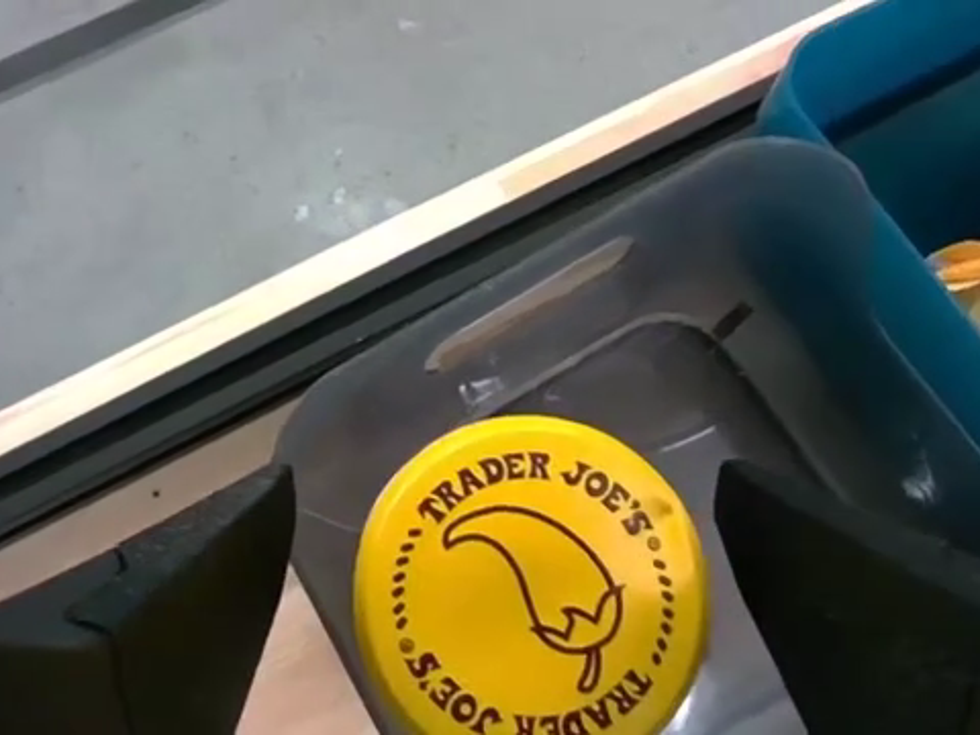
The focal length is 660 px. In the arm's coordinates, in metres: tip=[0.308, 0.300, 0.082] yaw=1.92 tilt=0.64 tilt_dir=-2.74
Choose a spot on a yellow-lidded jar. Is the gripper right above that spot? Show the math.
Yellow-lidded jar: pixel (533, 582)
Where the gripper would land: (508, 489)
Gap right in the image ≈ 0.002 m
Gap up in the image ≈ -0.015 m
Image right, in the arm's axes = (cos(yaw), sin(yaw)) = (cos(1.92), sin(1.92)) = (-0.342, 0.940)
Image up, in the arm's axes = (-sin(yaw), cos(yaw)) = (-0.940, -0.342)
Move = gap right × image right + gap up × image up = 0.002 × (-0.342, 0.940) + (-0.015) × (-0.940, -0.342) = (0.013, 0.007) m
New position = tip + move = (0.308, 0.300) + (0.013, 0.007) = (0.321, 0.307) m
Distance to move = √(0.013² + 0.007²) = 0.015 m
Lined up (within 0.02 m)? 0.015 < 0.02, so yes
